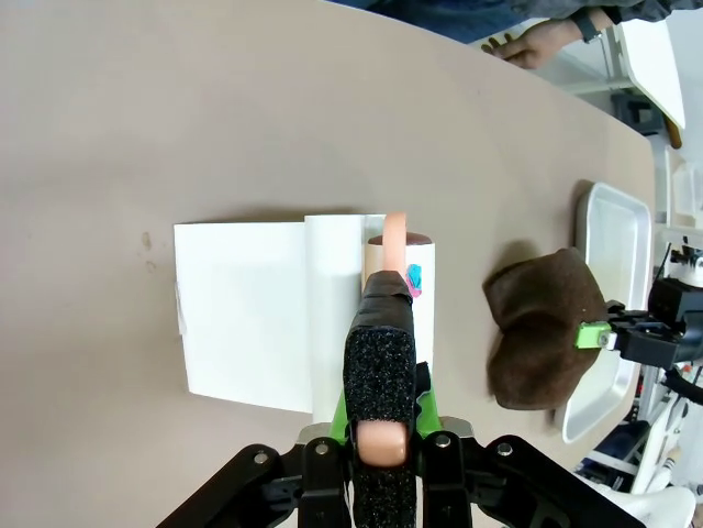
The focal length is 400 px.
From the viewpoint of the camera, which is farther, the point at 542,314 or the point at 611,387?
the point at 611,387

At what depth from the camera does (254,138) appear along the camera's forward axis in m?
0.233

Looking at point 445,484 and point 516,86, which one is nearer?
point 445,484

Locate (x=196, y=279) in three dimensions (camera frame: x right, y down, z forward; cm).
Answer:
(-8.7, 0.6, 21.2)

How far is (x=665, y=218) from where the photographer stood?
1.353 meters

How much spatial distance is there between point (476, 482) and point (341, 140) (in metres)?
0.228

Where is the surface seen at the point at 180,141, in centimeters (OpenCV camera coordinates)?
(-9.9, -7.4, 20.9)

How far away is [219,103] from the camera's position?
0.218 metres

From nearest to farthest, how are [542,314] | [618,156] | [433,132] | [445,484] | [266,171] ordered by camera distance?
[445,484] → [266,171] → [433,132] → [542,314] → [618,156]

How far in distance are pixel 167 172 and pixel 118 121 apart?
4.3 cm

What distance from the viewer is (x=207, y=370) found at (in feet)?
0.715

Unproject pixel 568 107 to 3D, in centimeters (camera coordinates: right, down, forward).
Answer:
(27.5, -20.6, 42.6)

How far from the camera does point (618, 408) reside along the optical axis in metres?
0.656

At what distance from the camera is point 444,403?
1.142 ft

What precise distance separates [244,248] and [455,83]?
24.1 cm

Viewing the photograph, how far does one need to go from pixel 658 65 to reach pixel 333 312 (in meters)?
1.135

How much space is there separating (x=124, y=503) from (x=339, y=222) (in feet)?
0.763

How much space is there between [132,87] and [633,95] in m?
3.338

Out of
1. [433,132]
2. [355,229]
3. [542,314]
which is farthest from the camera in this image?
[542,314]

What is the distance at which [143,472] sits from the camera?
0.212 meters

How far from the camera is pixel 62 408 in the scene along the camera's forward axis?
0.183 meters

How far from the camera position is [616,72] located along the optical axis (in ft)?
2.707

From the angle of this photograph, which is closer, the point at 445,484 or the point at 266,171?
the point at 445,484
